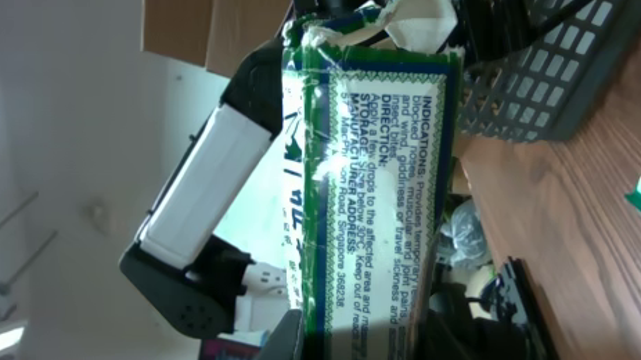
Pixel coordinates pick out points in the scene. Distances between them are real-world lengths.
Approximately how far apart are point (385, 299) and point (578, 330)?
0.490 meters

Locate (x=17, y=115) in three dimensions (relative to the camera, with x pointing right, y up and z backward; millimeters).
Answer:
(-2189, 472, -3460)

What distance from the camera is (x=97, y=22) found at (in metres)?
3.150

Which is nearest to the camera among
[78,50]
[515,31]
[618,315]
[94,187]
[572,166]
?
[515,31]

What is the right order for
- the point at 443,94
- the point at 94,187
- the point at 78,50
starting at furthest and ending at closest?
1. the point at 94,187
2. the point at 78,50
3. the point at 443,94

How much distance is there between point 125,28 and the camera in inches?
124.16

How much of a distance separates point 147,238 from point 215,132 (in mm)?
130

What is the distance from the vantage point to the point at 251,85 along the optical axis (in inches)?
14.05

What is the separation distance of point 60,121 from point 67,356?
7.414 feet

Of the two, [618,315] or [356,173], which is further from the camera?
[618,315]

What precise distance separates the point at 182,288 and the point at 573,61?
19.94 inches

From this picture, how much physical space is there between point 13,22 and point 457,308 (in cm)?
369.8

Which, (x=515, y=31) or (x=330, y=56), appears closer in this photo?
(x=330, y=56)

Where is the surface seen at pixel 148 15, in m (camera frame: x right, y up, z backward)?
(-0.310, 0.299, -0.840)

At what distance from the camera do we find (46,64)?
3.292 metres

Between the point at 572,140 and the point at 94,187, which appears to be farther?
the point at 94,187

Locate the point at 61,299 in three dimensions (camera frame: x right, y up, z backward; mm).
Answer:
(-2216, -1030, -4120)

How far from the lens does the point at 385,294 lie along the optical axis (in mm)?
76

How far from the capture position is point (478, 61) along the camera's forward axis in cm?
32.9

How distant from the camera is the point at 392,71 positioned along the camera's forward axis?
65 mm

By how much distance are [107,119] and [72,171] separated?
1.757ft

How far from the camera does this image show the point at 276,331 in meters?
0.083

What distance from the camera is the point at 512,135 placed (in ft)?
1.893
